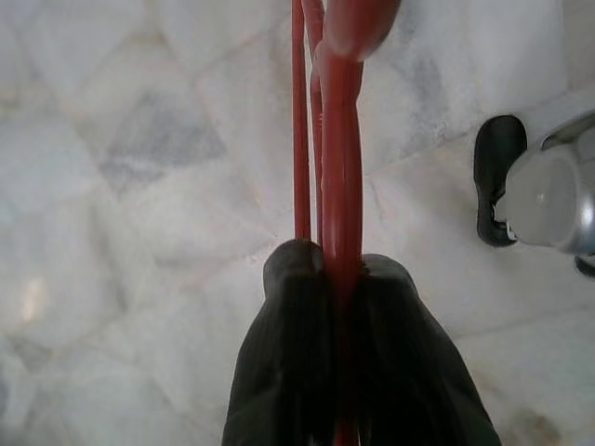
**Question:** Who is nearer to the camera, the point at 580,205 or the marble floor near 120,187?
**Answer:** Closer: the point at 580,205

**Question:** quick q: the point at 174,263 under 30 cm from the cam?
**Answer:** No

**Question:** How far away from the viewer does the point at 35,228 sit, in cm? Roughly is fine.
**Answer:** I'd say 82 cm.

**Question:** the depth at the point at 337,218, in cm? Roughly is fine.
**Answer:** 8 cm from the camera.

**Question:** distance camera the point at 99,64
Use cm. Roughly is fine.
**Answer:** It's about 69 cm away.

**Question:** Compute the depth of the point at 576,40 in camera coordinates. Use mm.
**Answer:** The camera is 529 mm from the point at 576,40.

